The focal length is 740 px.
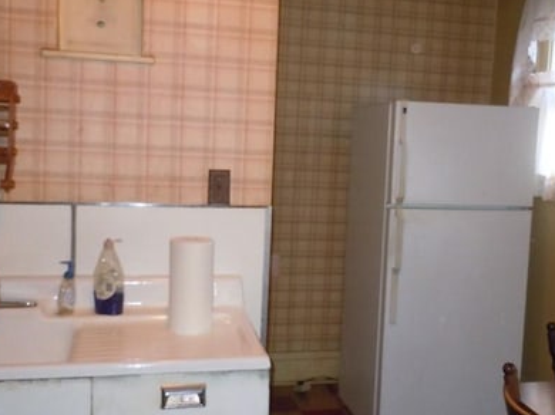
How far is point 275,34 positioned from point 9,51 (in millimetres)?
850

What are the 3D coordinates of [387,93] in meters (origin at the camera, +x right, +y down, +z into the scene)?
(0.62, -0.65, 4.14)

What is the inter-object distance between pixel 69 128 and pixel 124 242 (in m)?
0.41

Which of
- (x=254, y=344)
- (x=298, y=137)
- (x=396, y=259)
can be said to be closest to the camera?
(x=254, y=344)

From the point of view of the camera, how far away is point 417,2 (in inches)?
162

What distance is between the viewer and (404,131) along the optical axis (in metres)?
3.20

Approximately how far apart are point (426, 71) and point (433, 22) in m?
0.28

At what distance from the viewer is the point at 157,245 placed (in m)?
2.50

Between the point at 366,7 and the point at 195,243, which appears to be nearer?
the point at 195,243

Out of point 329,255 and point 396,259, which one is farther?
point 329,255

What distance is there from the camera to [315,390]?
161 inches

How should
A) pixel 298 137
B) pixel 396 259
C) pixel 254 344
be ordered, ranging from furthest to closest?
pixel 298 137
pixel 396 259
pixel 254 344

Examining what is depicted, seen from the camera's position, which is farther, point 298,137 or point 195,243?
point 298,137

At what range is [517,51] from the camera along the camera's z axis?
3863 millimetres

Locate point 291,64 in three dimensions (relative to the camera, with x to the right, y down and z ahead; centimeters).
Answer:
(8, -77, 401)

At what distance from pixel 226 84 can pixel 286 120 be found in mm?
1540

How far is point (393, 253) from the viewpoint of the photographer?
326 cm

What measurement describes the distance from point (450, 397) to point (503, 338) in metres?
0.37

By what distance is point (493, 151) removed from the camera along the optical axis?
10.8 feet

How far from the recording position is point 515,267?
11.1ft

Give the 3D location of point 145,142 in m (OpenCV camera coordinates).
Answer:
(-0.43, -0.21, 2.48)

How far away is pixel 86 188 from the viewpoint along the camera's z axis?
2.46m

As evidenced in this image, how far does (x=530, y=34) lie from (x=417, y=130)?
1.06 metres
